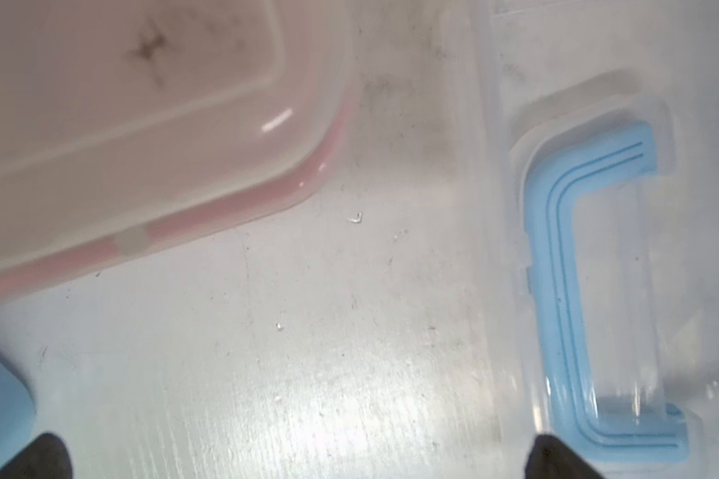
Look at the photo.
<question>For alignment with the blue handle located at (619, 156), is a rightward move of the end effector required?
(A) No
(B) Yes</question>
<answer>B</answer>
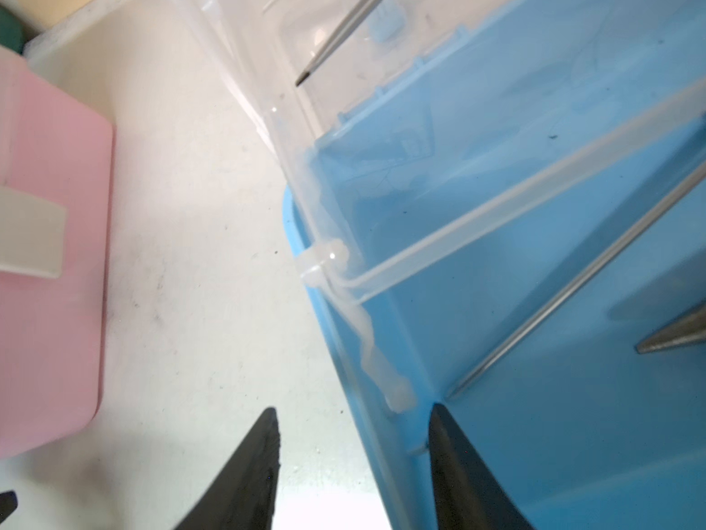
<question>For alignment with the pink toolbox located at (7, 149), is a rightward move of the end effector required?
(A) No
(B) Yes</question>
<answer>A</answer>
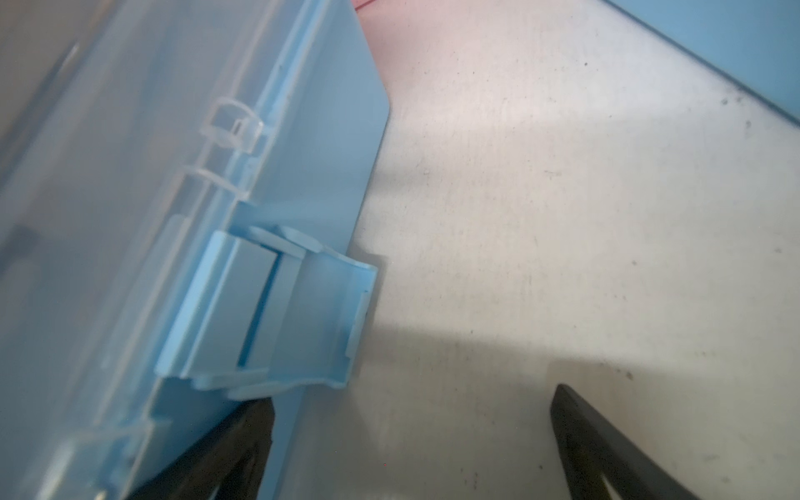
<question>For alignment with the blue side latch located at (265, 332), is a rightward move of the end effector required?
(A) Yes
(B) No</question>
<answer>B</answer>
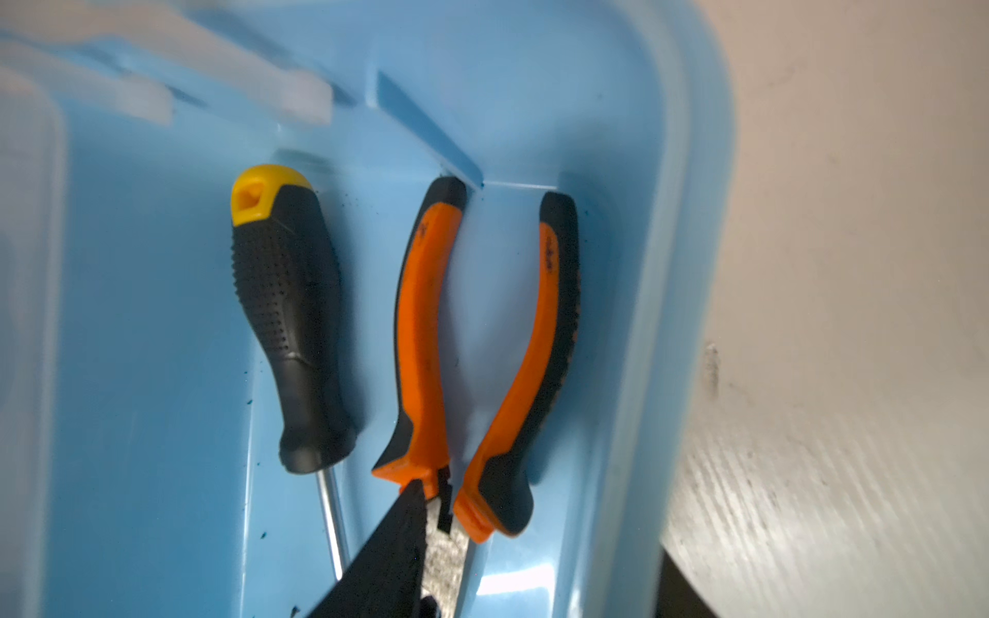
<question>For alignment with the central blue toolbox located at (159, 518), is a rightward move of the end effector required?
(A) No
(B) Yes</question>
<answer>A</answer>
